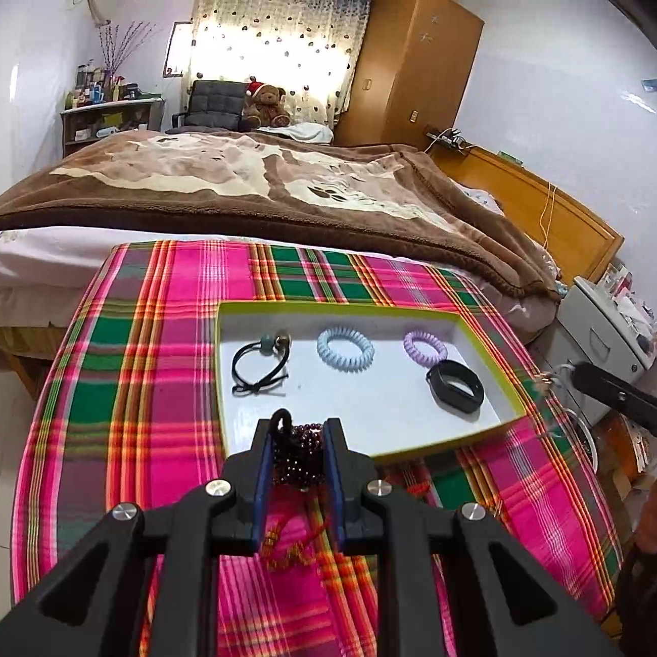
In this image, the depth of the purple coil at [421, 336] is roughly 33.2cm.
Edge to edge, the pale blue coil at [347, 363] spans 5.5cm.
Given the plaid cloth and the pale blue coil at [347, 363], the farther one from the lens is the pale blue coil.
As the crow flies, the brown blanket at [148, 185] to the tray at [390, 414] is 72.3cm.
As the crow flies, the pale blue coil at [347, 363] to the plaid cloth at [126, 425] is 19.0cm.
When the brown blanket and the tray are compared by distance to the camera, the closer is the tray.
